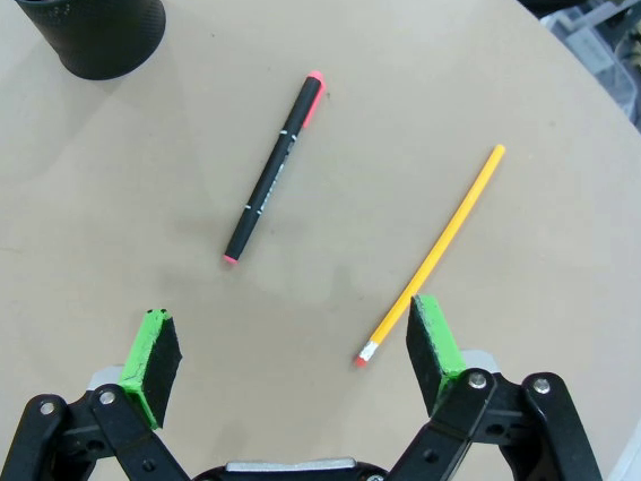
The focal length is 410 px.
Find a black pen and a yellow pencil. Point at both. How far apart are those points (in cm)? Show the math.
Black pen: pixel (313, 87), depth: about 25.1 cm
Yellow pencil: pixel (484, 178), depth: about 26.8 cm
Offset in the image plane: about 13.5 cm
Depth offset = 26.8 - 25.1 = 1.7 cm
Distance = sqrt(offset in the image plane^2 + depth offset^2) = sqrt(13.5^2 + 1.7^2) = 13.6 cm
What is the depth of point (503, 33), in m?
0.289
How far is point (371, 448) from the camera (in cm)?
24.5
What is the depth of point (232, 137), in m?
0.251
